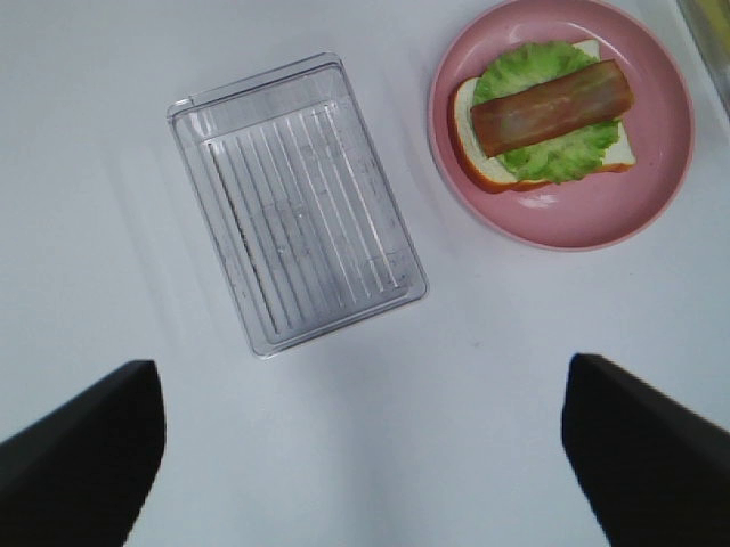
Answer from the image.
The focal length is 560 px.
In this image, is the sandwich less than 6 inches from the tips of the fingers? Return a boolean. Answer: False
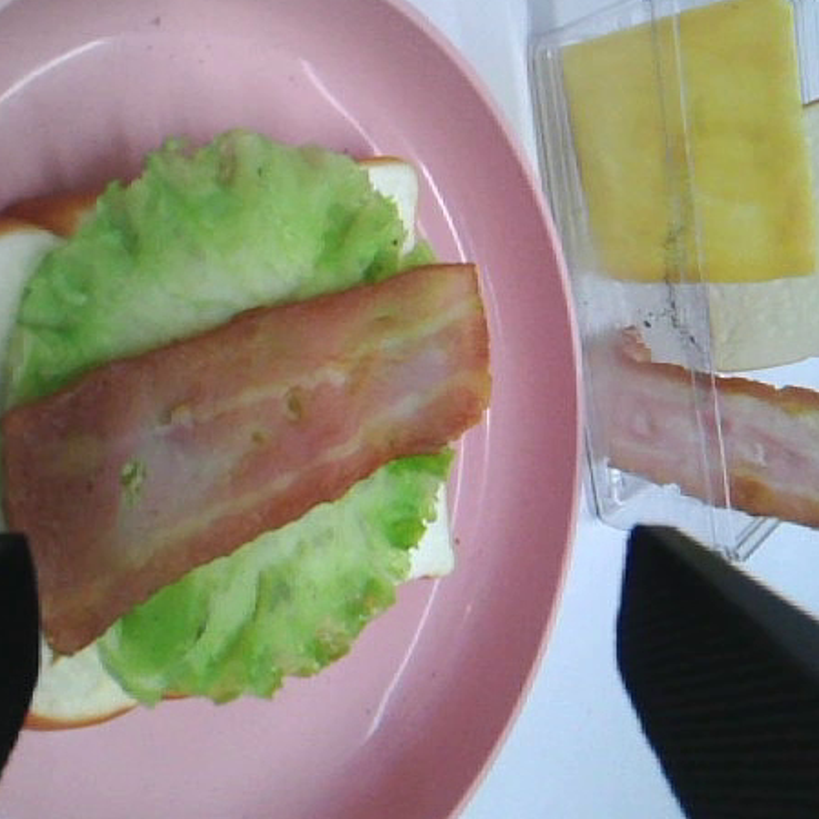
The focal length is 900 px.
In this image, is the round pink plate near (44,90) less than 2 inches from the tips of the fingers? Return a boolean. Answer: False
